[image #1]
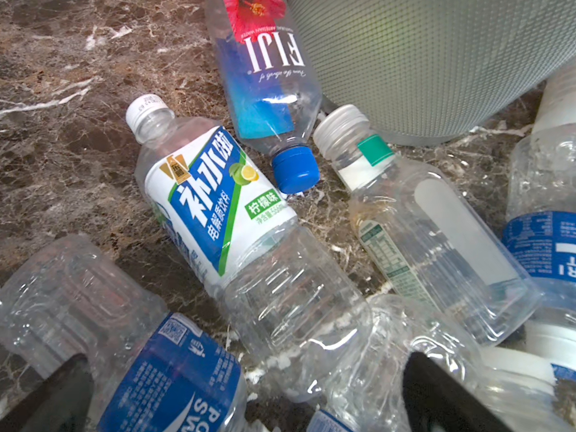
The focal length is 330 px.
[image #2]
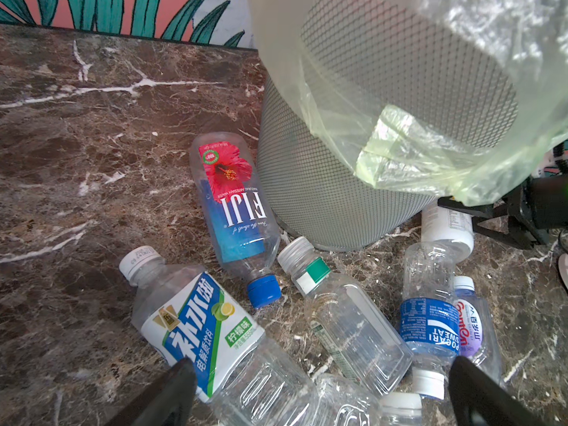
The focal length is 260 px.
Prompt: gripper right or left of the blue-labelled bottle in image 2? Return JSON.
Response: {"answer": "left"}

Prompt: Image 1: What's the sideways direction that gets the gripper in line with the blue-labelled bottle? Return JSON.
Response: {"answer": "left"}

